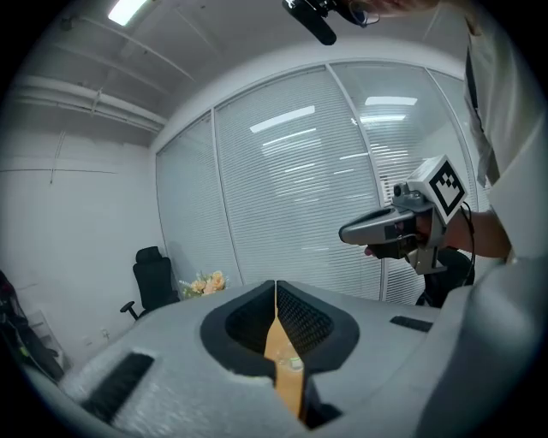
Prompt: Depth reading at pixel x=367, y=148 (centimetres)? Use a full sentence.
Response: The range from the camera to pixel x=367, y=148 is 65.8 centimeters.

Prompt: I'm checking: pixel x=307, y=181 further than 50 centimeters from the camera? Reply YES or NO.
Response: YES

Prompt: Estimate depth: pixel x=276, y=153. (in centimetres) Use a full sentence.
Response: The image puts pixel x=276, y=153 at a depth of 85.1 centimeters.

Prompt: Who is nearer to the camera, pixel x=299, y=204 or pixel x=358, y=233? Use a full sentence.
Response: Between pixel x=299, y=204 and pixel x=358, y=233, the one more in the foreground is pixel x=358, y=233.

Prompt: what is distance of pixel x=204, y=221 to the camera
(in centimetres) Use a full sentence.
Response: Pixel x=204, y=221 is at a depth of 109.1 centimeters.

